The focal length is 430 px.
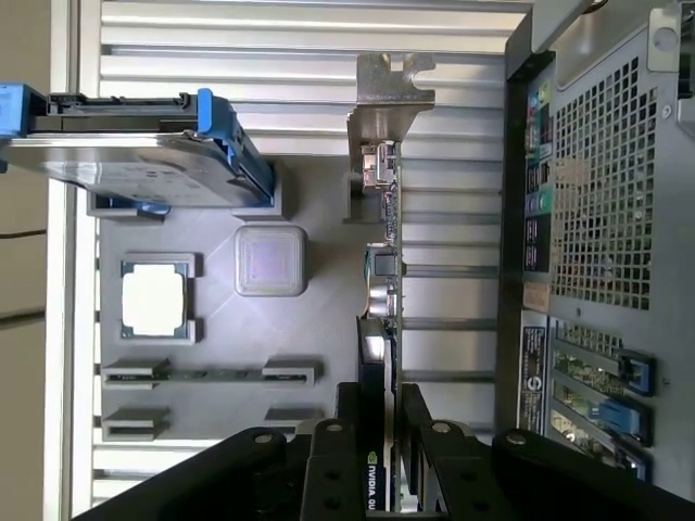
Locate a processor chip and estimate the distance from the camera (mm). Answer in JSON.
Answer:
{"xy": [156, 299], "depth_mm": 296}

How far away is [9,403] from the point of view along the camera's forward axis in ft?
3.804

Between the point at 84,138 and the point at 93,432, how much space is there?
0.251m

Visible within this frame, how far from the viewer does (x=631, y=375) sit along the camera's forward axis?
0.179 m

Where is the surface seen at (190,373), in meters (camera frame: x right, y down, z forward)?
(-0.113, 0.078, 0.306)

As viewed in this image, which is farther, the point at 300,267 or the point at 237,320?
the point at 237,320

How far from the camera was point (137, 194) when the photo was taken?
26.0cm

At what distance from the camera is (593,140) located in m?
0.219

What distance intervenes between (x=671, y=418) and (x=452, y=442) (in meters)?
0.111

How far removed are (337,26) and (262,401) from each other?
0.923 ft

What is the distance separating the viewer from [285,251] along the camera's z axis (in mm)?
174

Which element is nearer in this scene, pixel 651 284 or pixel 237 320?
pixel 651 284

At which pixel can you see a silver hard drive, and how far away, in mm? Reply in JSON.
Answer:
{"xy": [140, 168], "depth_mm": 198}

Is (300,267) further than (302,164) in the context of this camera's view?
No

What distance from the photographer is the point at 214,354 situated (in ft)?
1.022

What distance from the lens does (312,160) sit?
31.3 centimetres

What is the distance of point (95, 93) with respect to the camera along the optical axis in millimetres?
316

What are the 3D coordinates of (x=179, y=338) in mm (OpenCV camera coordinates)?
(-118, 51, 300)

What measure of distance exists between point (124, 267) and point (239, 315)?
0.086 metres
